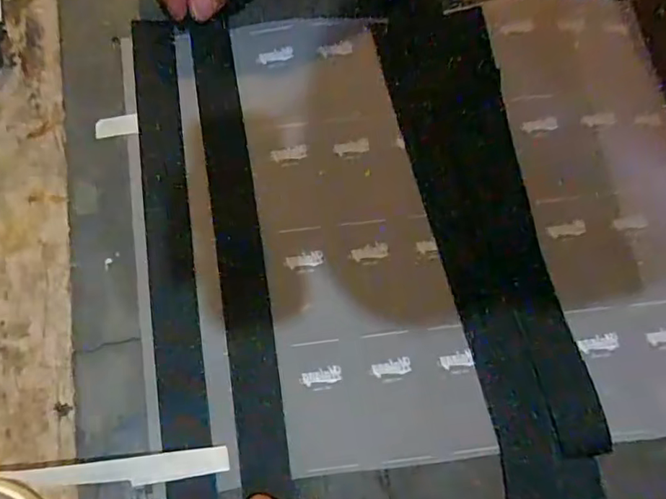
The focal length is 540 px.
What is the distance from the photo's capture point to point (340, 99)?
326 mm

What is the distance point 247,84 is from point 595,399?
252 mm

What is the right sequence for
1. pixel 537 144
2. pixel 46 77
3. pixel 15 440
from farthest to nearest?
pixel 537 144 > pixel 46 77 > pixel 15 440

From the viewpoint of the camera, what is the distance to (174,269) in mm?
285

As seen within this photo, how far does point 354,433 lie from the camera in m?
0.28

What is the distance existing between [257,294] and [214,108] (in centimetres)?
11.2

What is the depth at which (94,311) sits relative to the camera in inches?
10.76

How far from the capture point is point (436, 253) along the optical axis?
1.027ft

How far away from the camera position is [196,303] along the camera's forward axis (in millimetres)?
284

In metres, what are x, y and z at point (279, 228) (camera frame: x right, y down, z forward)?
(-0.031, -0.011, 0.302)

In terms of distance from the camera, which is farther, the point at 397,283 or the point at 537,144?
the point at 537,144

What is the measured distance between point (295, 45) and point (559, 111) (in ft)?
0.52

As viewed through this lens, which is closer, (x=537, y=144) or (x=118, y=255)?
(x=118, y=255)

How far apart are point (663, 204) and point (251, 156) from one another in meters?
0.23

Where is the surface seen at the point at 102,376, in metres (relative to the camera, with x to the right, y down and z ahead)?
(-0.119, 0.066, 0.266)

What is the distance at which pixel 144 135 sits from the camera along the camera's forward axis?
300mm

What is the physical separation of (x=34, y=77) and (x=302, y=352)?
222 mm

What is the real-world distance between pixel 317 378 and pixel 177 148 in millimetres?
150

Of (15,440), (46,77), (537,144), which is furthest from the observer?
(537,144)

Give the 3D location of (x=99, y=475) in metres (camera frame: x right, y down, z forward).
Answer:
(-0.113, 0.110, 0.248)

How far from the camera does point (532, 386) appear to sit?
0.992 ft

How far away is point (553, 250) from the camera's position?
0.32m

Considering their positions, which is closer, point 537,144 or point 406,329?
point 406,329
